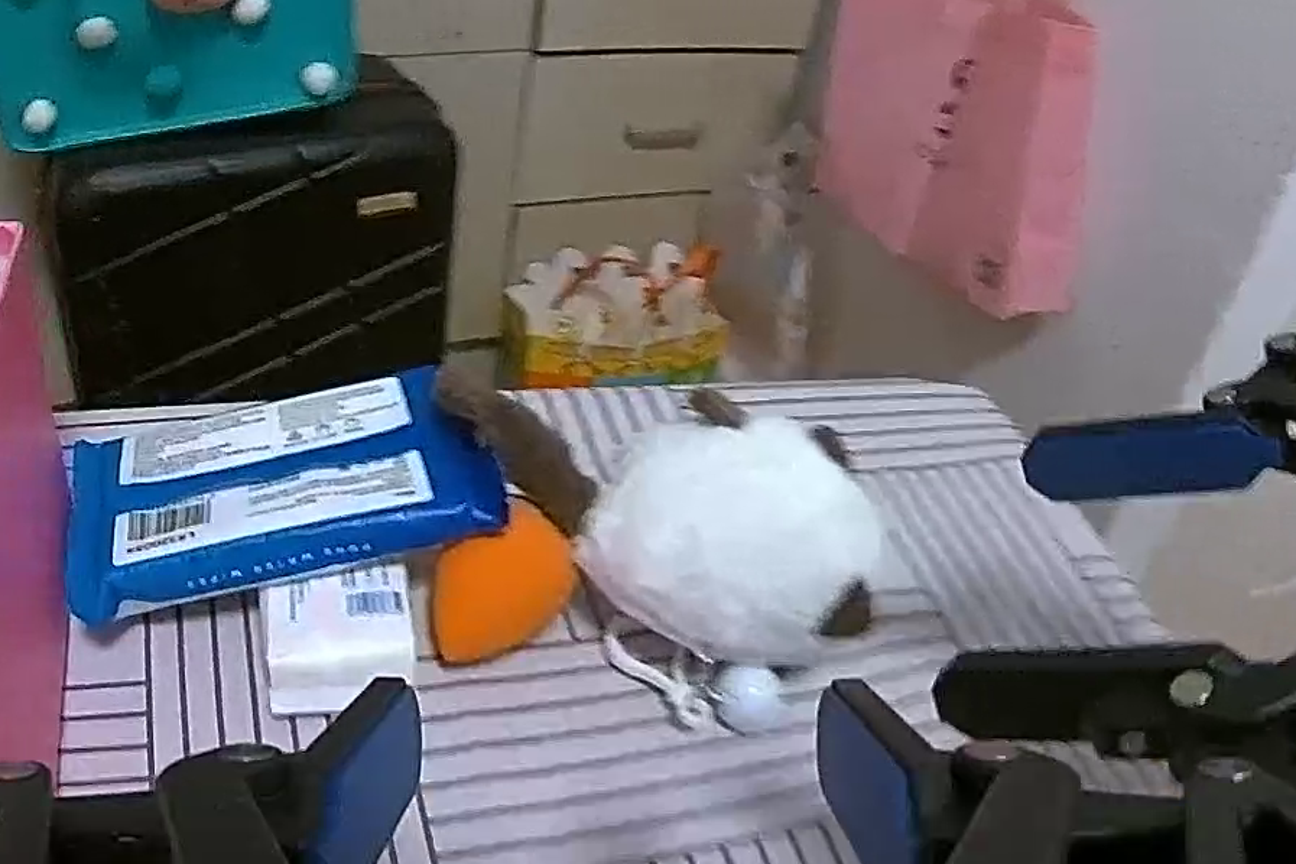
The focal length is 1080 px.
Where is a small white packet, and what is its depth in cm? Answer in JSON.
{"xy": [340, 636], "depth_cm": 27.4}
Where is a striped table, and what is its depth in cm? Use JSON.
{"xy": [597, 860], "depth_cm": 25.7}
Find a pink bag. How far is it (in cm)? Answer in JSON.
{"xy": [958, 137], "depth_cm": 86.9}
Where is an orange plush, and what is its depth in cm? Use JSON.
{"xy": [499, 588], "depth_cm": 28.7}
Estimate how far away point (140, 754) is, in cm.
25.4
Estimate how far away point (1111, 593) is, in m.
0.37
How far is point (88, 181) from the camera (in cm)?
73.2
